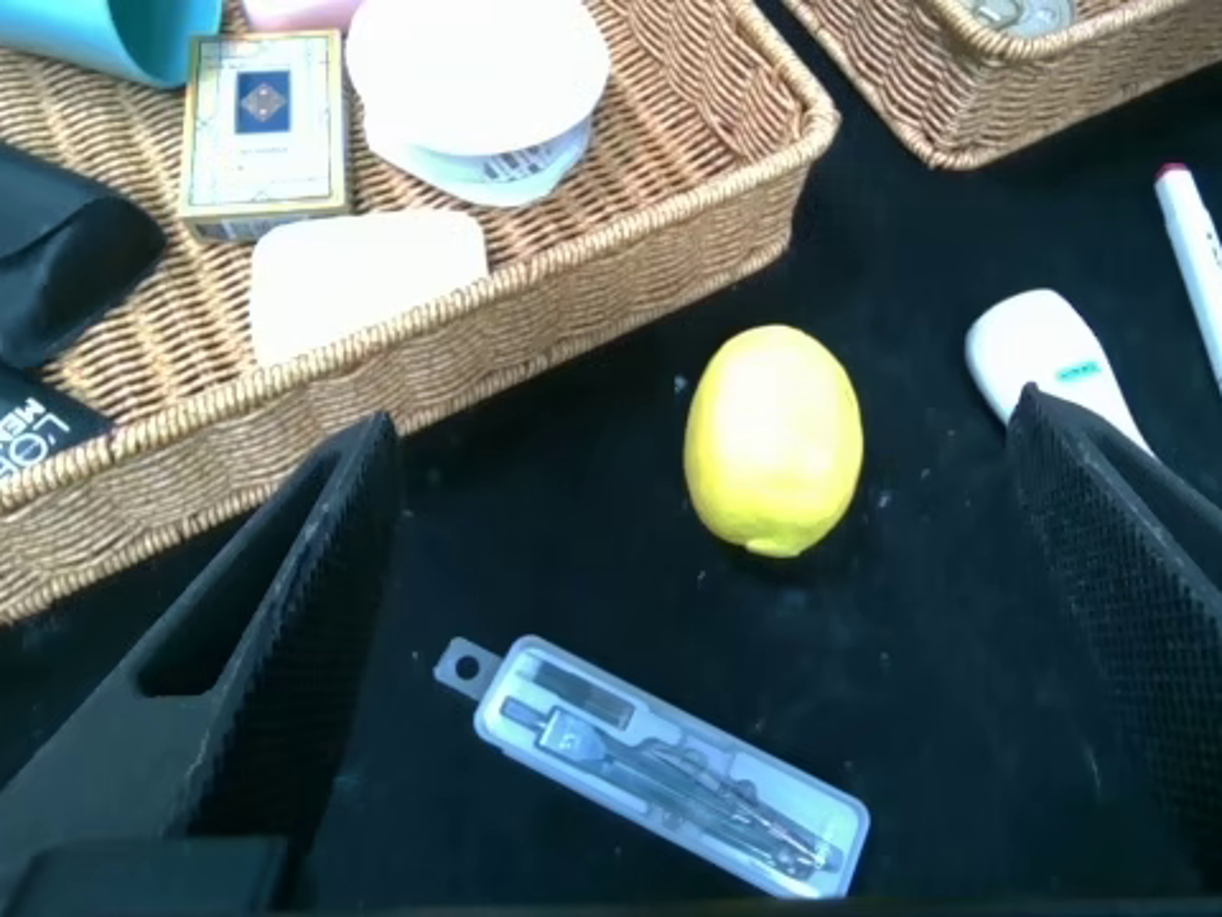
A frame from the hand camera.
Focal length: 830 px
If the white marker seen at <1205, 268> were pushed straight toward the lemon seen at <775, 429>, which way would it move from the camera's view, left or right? Left.
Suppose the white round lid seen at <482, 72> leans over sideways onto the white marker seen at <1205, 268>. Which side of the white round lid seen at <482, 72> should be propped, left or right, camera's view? Right.
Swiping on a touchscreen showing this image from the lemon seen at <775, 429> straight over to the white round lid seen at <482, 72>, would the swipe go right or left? Left.
